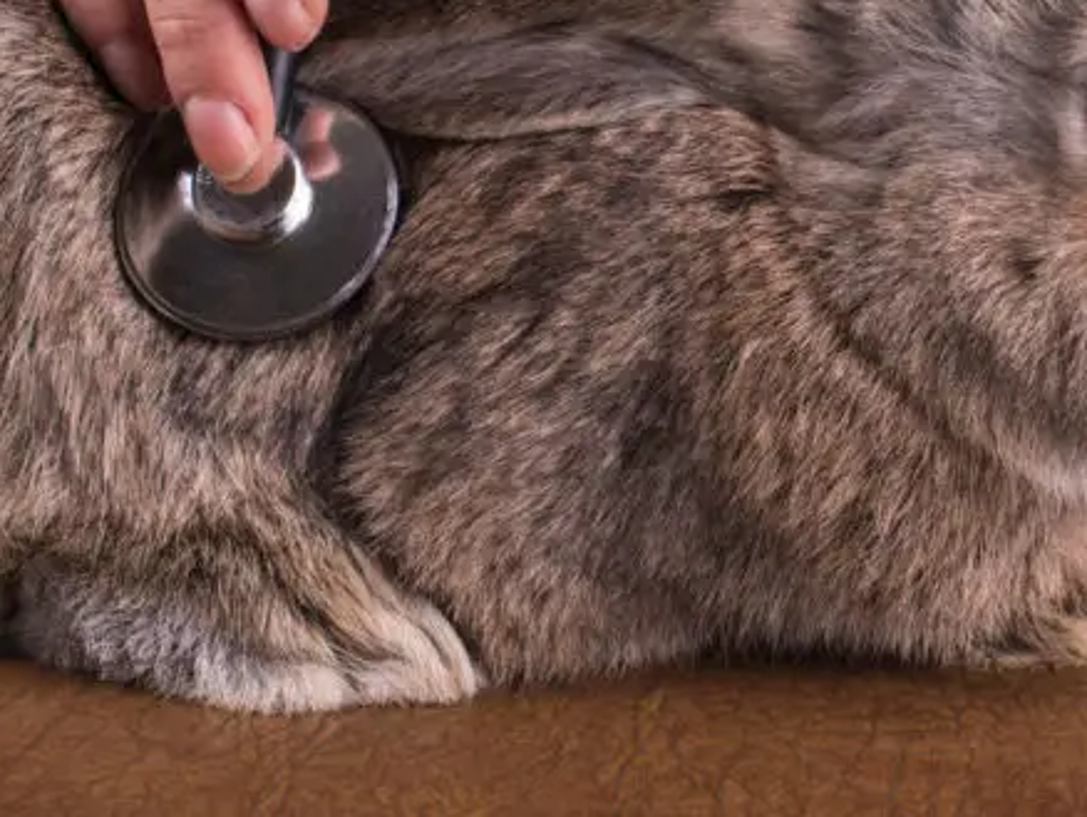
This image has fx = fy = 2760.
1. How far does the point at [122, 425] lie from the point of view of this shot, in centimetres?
44.0 centimeters
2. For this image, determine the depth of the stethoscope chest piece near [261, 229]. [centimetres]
43.5 centimeters
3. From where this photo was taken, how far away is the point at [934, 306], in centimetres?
44.4 centimeters
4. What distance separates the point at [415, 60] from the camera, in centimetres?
43.8 centimeters
